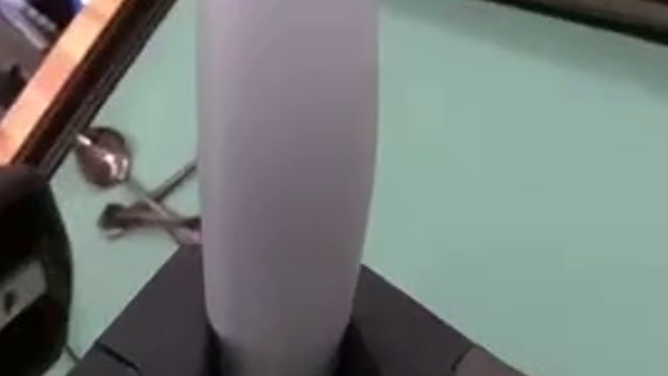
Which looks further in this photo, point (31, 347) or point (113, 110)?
point (113, 110)

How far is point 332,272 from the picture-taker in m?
0.08

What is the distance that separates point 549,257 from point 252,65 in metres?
0.26

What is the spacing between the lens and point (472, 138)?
364 millimetres

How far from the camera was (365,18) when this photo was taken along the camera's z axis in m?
0.07

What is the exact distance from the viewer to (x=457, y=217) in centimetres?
34.8

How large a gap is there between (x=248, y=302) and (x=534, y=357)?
0.24 m

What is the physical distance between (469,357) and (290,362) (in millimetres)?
17

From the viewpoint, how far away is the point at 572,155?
0.33m

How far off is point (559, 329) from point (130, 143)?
1.078 feet

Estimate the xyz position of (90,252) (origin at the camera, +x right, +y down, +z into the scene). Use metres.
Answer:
(-0.157, 0.042, 0.507)

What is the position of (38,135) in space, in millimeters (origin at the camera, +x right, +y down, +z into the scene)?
(-230, -40, 603)

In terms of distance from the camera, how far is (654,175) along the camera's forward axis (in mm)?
306

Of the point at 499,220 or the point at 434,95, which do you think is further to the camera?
the point at 434,95

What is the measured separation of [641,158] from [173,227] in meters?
0.25

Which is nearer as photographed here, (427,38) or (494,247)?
(494,247)

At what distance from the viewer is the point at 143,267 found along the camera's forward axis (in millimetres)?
464

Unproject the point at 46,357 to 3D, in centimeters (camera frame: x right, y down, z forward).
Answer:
(-7.8, 4.6, 21.2)

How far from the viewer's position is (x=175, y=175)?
1.595 ft

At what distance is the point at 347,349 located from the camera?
0.274 feet

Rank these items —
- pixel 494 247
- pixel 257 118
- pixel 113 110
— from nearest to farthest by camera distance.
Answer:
pixel 257 118 < pixel 494 247 < pixel 113 110

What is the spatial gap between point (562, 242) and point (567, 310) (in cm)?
2.6

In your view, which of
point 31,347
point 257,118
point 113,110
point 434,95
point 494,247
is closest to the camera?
point 257,118
